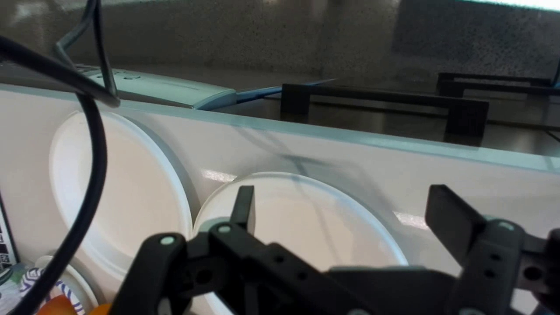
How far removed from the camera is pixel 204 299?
1.258 ft

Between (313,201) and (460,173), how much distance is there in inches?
4.52

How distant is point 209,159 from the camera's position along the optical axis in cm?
32.3

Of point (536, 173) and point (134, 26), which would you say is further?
point (134, 26)

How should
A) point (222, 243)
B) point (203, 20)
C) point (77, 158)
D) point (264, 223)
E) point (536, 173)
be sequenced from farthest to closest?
point (203, 20), point (77, 158), point (264, 223), point (536, 173), point (222, 243)

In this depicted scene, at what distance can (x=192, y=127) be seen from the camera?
0.320 metres

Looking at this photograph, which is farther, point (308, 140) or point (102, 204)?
point (102, 204)

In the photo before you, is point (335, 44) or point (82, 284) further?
point (335, 44)

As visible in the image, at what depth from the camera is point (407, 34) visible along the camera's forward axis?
3.570 ft

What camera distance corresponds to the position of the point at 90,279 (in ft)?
1.563

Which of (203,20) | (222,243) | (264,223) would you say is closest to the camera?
(222,243)

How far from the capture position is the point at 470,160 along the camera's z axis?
223 mm

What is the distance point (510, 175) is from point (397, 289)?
0.581 feet

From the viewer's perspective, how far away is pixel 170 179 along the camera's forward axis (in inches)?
13.39

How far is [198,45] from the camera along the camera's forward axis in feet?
5.032

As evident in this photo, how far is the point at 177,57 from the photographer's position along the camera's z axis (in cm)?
160.0

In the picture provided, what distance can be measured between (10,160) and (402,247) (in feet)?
1.830

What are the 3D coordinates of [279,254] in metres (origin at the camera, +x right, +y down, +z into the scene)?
(-0.001, 0.028, 0.094)

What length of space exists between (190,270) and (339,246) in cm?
19.6

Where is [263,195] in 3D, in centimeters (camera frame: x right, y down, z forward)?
(-1.8, 3.3, 29.8)

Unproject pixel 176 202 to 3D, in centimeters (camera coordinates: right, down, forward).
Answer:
(-11.6, 4.6, 35.1)

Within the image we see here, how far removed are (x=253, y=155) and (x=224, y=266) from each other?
0.192m

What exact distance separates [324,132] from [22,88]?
41.9 centimetres
